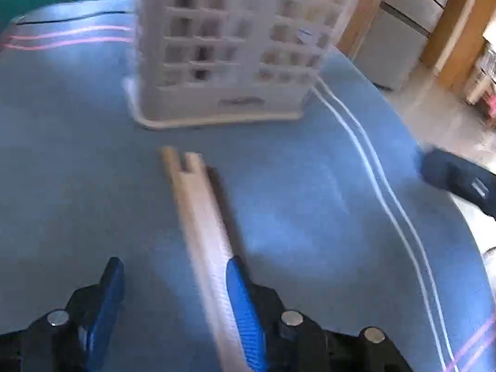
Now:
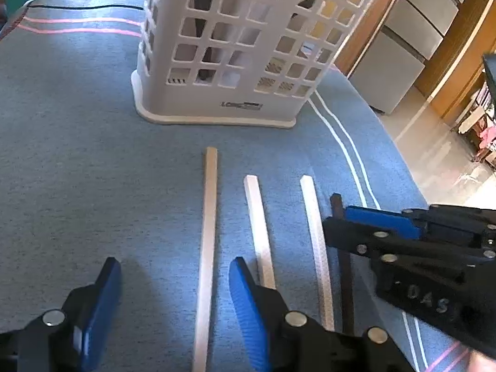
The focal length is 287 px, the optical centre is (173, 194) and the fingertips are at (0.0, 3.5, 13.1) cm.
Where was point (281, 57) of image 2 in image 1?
[276, 47]
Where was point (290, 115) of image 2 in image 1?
[294, 106]
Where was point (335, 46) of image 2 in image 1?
[333, 28]
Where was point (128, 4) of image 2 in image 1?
[115, 10]
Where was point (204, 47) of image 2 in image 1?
[193, 46]
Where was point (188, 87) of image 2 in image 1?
[183, 89]
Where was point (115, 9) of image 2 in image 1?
[103, 17]
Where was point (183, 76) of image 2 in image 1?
[176, 79]
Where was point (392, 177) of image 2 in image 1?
[405, 159]
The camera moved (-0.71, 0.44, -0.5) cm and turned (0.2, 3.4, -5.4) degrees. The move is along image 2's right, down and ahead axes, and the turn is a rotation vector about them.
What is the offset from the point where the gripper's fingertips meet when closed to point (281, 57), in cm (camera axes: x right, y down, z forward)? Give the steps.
In image 1: (276, 47)
Lens distortion: too large to triangulate
Depth ≈ 16.2 cm
Right of the camera ≈ 7.0 cm
Down from the camera ≈ -8.9 cm
From the fingertips = (right, down, depth) - fingertips = (7.0, -8.9, 16.2) - (0.0, 3.5, 13.1) = (7.0, -12.4, 3.1) cm
Is that point where the fingertips would close? no
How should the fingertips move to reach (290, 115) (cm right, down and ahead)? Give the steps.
In image 1: (294, 106)
Lens distortion: too large to triangulate
Depth ≈ 21.4 cm
Right of the camera ≈ 9.5 cm
Down from the camera ≈ -6.4 cm
From the fingertips = (right, down, depth) - fingertips = (9.5, -6.4, 21.4) - (0.0, 3.5, 13.1) = (9.5, -9.9, 8.3) cm
Is that point where the fingertips would close? no
